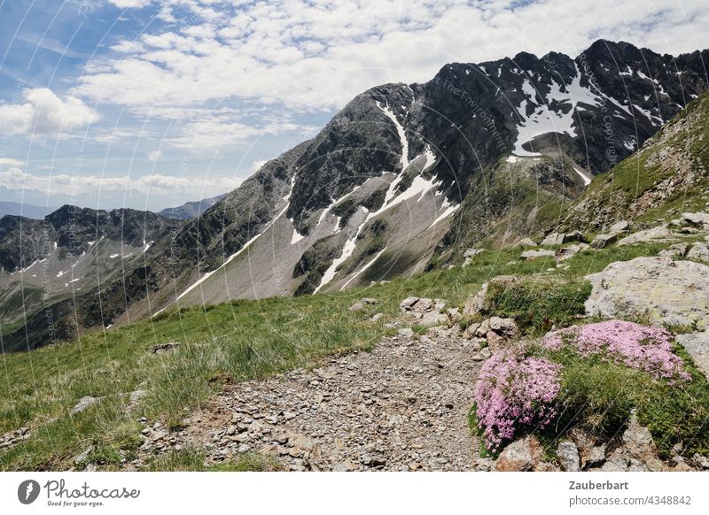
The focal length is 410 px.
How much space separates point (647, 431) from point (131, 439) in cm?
1183

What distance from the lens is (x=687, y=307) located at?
12.3 metres

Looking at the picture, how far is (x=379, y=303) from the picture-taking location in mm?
25453

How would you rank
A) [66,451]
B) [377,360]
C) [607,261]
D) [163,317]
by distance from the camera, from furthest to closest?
[163,317] → [607,261] → [377,360] → [66,451]

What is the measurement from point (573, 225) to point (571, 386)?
56875 millimetres

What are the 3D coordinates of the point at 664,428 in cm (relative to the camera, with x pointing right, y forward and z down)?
(632, 837, 350)

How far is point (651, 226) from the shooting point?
36812 millimetres

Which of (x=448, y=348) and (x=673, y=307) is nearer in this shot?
(x=673, y=307)

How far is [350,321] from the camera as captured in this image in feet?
69.2

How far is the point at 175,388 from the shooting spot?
12672mm

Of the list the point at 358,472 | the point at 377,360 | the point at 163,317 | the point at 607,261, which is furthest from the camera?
the point at 163,317

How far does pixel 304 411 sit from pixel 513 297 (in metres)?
9.41

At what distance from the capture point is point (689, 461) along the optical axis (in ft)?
26.5

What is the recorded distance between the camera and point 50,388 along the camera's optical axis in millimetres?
20094

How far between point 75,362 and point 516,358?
99.2 ft

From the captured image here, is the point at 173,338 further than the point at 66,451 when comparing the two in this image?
Yes

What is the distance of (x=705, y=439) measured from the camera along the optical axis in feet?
26.7

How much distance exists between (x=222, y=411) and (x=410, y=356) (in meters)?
7.02

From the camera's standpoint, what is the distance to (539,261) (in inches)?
1099

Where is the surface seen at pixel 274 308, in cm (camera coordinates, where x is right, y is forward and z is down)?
(-663, 3391, 421)

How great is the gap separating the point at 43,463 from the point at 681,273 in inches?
791

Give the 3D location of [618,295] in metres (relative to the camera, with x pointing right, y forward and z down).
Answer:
(8.91, 13.85, 1.30)

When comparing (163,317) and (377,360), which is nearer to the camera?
(377,360)
